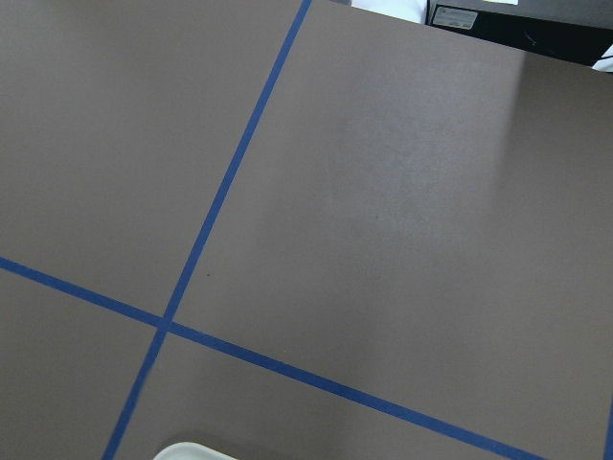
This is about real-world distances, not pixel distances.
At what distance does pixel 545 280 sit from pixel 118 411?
409 mm

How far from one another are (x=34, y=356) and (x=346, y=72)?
422mm

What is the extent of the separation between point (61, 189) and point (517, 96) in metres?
0.489

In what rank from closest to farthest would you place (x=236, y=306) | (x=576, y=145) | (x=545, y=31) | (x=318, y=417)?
(x=318, y=417) → (x=236, y=306) → (x=576, y=145) → (x=545, y=31)

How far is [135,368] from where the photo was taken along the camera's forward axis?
1.327 ft

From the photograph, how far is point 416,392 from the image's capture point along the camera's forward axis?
0.390 m

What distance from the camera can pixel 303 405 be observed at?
1.280ft

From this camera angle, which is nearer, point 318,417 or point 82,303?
point 318,417

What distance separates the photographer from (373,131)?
46.3 centimetres

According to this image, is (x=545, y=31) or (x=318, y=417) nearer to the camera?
(x=318, y=417)

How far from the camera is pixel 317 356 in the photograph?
0.401 m

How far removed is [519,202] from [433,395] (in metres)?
0.204

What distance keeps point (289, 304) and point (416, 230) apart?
14.2 centimetres

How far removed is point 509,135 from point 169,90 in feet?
1.201

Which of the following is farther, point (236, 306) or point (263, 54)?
point (263, 54)

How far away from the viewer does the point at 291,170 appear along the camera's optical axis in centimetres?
45.4

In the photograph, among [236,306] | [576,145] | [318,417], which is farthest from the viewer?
[576,145]

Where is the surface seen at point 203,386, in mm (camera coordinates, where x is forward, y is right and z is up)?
(398, -93, -142)

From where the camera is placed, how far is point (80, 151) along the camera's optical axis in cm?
46.9

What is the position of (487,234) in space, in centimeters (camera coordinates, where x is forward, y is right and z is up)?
(42.8, 17.4, -0.6)

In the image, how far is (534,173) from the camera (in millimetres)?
443

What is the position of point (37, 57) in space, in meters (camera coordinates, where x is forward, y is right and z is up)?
(0.505, -0.309, 0.196)

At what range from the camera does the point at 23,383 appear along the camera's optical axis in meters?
0.404
